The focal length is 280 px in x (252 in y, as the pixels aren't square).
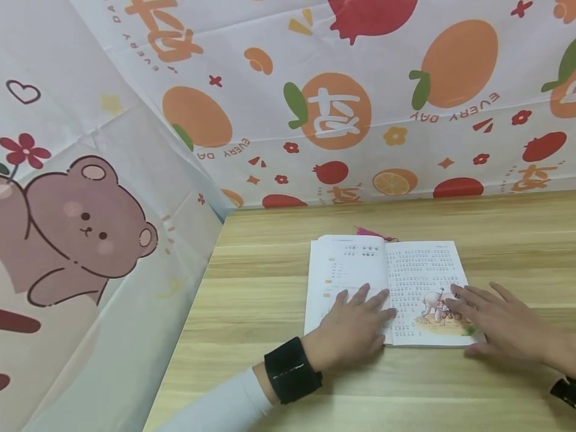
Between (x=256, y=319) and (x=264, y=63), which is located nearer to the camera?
(x=264, y=63)

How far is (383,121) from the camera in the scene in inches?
18.92

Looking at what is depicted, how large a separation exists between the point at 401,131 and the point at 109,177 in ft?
1.55

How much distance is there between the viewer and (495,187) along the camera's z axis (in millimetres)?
593

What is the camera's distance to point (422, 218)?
1.994ft

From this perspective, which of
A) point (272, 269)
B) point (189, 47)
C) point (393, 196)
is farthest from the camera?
point (393, 196)

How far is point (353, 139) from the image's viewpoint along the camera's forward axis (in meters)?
0.52

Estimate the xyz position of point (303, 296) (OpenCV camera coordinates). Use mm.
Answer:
(31, 168, 532)

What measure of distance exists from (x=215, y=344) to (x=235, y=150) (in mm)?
397

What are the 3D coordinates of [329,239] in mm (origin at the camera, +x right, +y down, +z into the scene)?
(86, 54, 574)

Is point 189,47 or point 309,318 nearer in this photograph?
point 189,47

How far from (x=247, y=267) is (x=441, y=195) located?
48.2 centimetres

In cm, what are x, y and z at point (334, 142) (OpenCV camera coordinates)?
(9.0, -15.4, 52.8)

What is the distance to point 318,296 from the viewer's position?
1.683 feet

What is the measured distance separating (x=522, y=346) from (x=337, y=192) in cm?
45.4

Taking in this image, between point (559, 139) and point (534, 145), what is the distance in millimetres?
43

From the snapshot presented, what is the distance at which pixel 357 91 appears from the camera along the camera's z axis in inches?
17.54

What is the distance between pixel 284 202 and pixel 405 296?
37.3 centimetres

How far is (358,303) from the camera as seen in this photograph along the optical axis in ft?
1.42

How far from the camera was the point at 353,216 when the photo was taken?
2.161ft

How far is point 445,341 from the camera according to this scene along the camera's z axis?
415 mm

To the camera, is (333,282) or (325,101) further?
(333,282)

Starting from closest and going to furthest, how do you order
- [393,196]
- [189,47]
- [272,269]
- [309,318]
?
[189,47] → [309,318] → [272,269] → [393,196]
